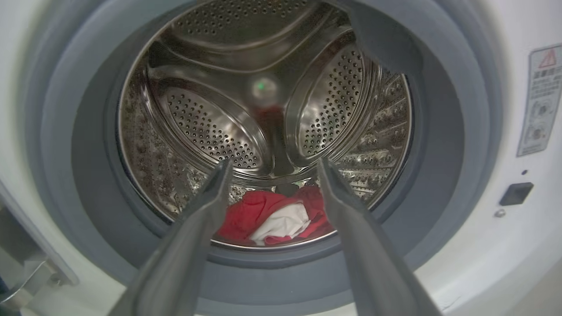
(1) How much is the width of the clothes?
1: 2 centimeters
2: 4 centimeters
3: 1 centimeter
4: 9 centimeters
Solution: 2
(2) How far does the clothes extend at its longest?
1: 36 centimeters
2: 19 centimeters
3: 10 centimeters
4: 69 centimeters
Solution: 3
